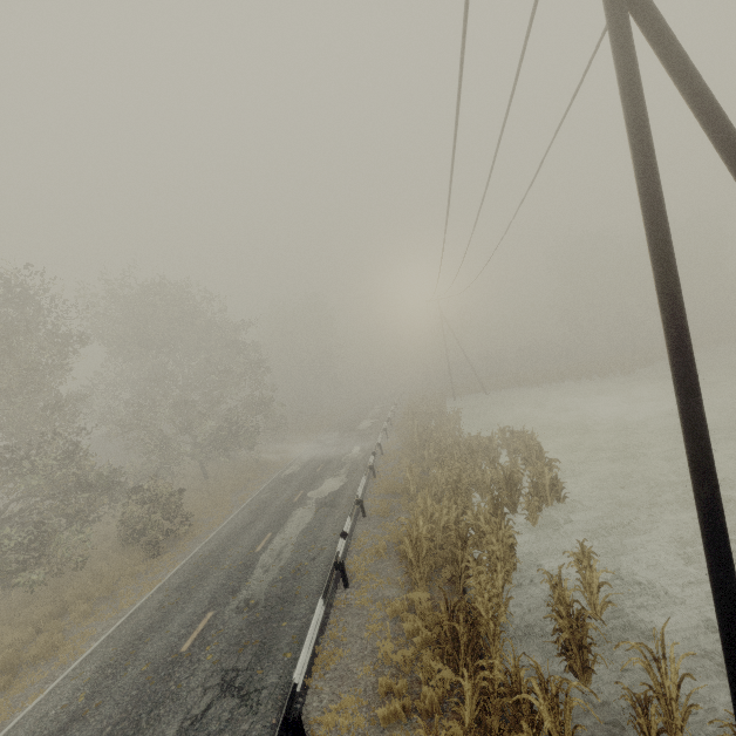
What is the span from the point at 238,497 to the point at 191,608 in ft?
41.4

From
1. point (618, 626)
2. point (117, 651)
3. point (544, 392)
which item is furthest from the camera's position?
point (544, 392)

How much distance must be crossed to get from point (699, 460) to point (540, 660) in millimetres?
6128

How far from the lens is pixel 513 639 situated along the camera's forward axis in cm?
863

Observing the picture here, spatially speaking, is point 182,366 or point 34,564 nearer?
point 34,564

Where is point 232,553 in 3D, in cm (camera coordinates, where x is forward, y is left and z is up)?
(1540, 558, -767)

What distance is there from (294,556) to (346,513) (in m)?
3.54

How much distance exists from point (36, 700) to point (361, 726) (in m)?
9.01

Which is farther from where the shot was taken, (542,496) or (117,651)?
(542,496)

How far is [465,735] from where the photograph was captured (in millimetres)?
6537

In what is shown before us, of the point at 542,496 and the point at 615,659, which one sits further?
the point at 542,496

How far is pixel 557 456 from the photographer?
20.0 metres

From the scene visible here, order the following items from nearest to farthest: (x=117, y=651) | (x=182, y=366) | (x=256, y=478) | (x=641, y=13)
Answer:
1. (x=641, y=13)
2. (x=117, y=651)
3. (x=256, y=478)
4. (x=182, y=366)

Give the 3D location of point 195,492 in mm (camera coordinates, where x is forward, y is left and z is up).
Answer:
(27529, 12716, -9207)

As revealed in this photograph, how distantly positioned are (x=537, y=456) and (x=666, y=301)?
47.4ft

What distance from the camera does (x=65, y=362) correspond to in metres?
17.2

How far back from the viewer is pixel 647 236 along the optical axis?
4.62m
